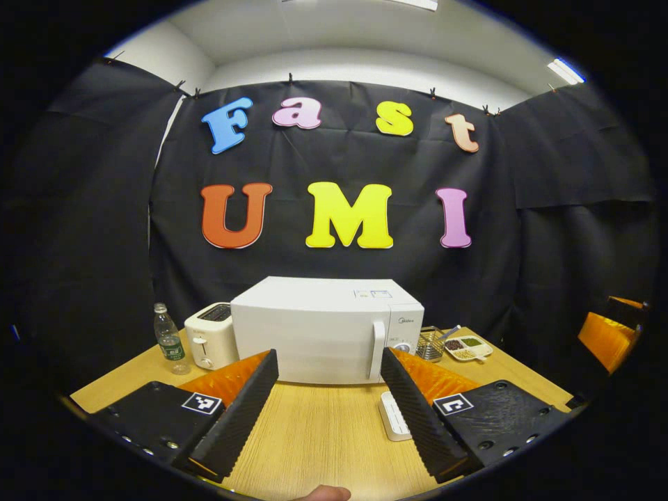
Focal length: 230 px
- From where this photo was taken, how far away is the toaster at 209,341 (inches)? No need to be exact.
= 16
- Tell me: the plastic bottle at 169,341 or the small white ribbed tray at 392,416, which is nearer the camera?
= small white ribbed tray
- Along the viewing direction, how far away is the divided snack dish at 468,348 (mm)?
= 545
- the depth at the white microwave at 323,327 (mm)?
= 402
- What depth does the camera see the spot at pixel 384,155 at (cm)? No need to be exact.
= 83
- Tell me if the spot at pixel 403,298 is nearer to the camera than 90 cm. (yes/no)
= Yes.
